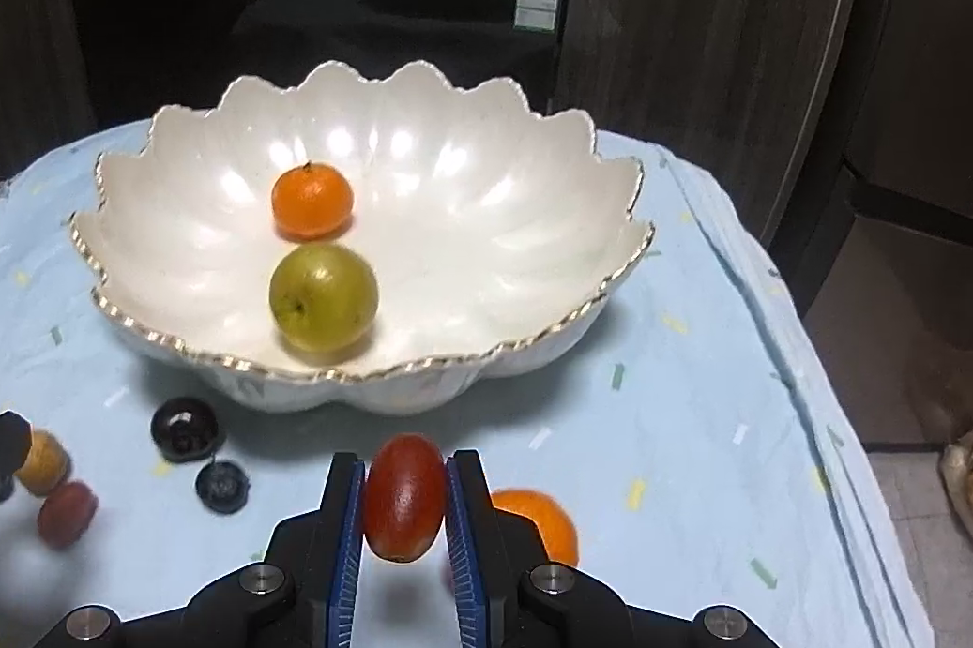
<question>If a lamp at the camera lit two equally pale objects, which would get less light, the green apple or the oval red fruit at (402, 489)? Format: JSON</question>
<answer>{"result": "the green apple"}</answer>
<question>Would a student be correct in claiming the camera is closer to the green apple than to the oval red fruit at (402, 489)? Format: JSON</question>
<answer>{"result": "no"}</answer>
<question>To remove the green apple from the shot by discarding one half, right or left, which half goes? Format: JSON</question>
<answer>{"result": "left"}</answer>
